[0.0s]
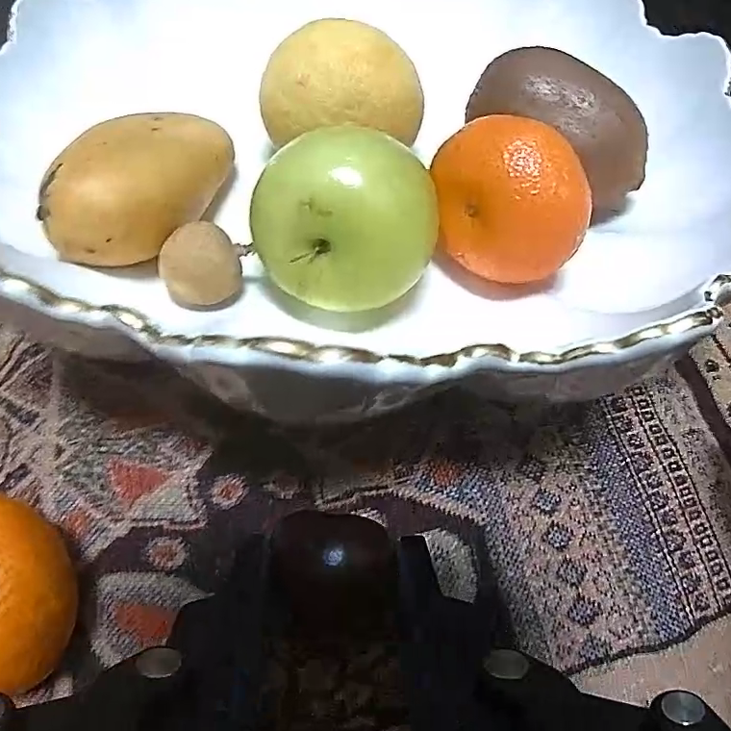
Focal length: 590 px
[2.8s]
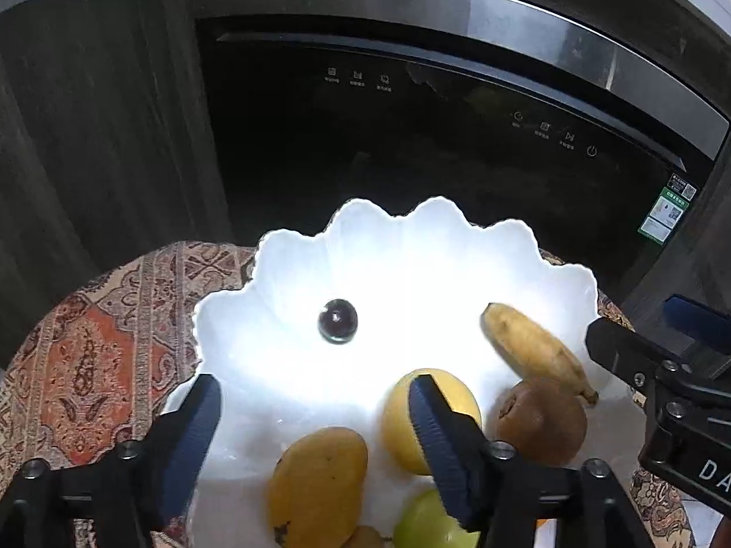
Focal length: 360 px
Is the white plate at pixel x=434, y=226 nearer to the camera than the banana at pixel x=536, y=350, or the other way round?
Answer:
The banana is in front.
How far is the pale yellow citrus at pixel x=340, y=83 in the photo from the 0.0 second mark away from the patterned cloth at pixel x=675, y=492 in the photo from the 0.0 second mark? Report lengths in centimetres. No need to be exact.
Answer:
approx 15 centimetres
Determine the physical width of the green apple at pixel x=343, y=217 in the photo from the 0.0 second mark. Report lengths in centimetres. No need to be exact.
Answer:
5 centimetres
